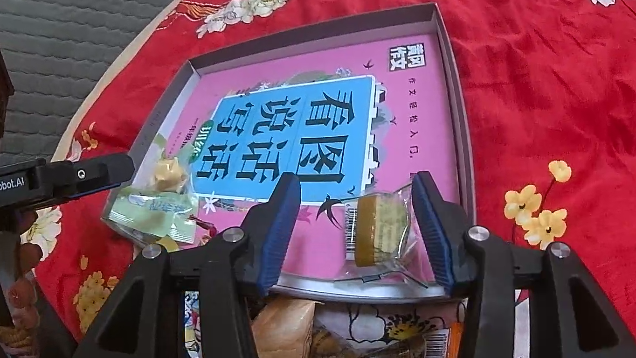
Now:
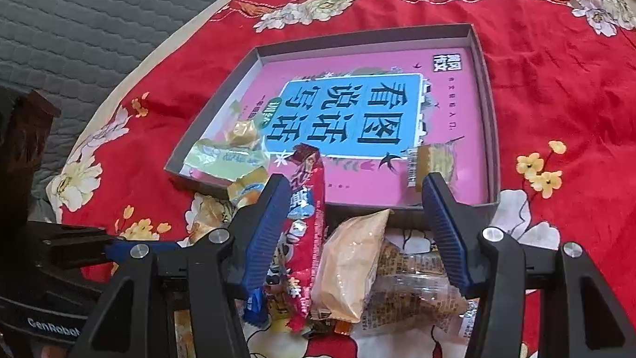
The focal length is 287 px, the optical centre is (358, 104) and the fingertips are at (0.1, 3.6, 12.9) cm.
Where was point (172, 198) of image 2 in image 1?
[114, 249]
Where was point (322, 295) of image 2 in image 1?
out of view
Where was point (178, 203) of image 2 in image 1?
[120, 255]
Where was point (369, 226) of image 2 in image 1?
[289, 326]
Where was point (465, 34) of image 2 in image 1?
[428, 16]
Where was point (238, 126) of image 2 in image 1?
[159, 168]
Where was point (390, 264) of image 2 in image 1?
out of view
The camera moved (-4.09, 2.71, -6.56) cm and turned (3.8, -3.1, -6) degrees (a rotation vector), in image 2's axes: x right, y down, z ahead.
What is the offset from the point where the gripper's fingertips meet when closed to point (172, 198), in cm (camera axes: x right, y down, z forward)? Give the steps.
Same point in image 1: (114, 249)
Lens distortion: too large to triangulate
Depth ~ 24.0 cm
Right of the camera ~ -19.3 cm
Down from the camera ~ 9.6 cm
Offset = (right, down, depth) - fingertips = (-19.3, 9.6, 24.0) - (0.1, 3.6, 12.9) = (-19.4, 6.0, 11.1) cm
Between the fingers? no
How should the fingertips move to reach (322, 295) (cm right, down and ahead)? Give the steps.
Same point in image 1: out of view, so can't triangulate
Depth ~ 12.3 cm
Right of the camera ~ -1.8 cm
Down from the camera ~ 9.8 cm
Offset = (right, down, depth) - fingertips = (-1.8, 9.8, 12.3) - (0.1, 3.6, 12.9) = (-1.9, 6.2, -0.6) cm
Between the fingers? no
